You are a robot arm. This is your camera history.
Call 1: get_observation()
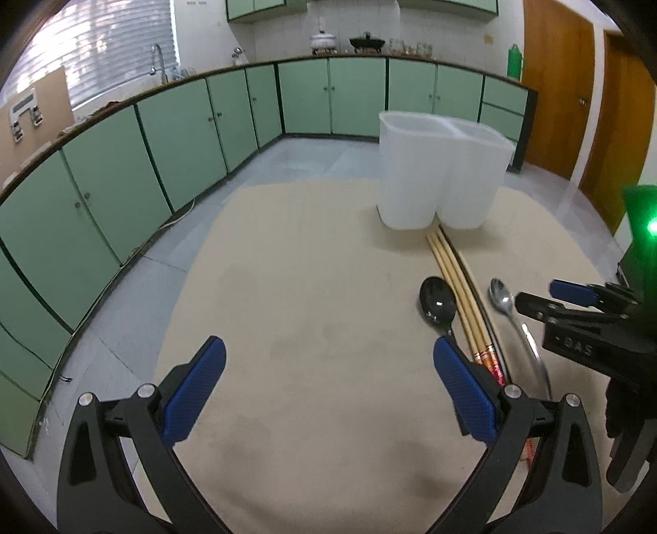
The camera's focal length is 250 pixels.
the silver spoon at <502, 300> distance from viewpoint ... 204 millimetres
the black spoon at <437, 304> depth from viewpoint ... 196 millimetres
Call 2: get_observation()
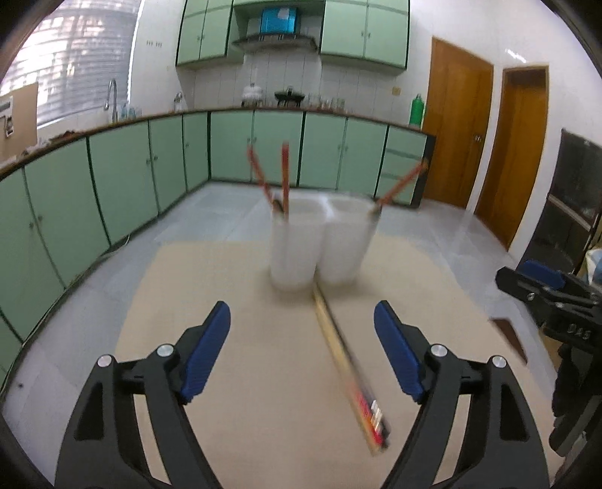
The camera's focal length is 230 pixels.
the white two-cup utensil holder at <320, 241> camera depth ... 306 millimetres
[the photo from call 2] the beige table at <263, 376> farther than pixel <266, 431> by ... 53 millimetres
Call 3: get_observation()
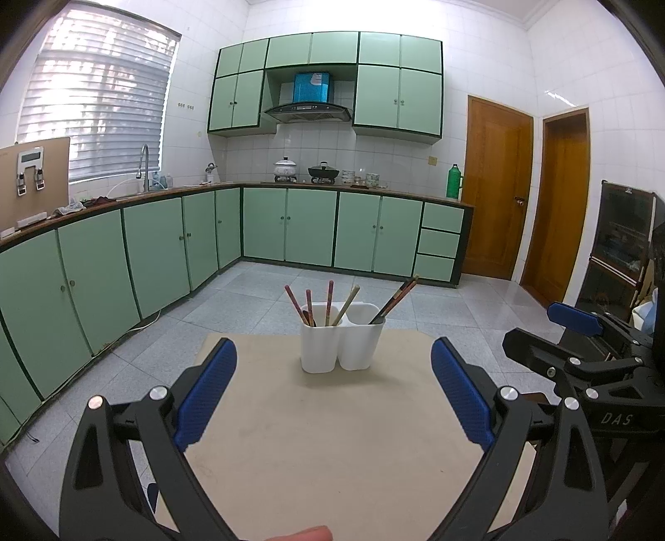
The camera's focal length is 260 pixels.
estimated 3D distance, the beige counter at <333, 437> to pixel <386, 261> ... 2013 millimetres
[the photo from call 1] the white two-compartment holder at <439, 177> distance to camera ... 232 millimetres
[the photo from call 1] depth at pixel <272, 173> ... 1563 millimetres
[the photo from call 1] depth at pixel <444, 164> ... 218 millimetres
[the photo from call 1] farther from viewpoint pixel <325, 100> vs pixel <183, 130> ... pixel <325, 100>
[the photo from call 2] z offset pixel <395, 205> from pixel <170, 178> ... 555 millimetres
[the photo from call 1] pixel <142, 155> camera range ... 886 millimetres
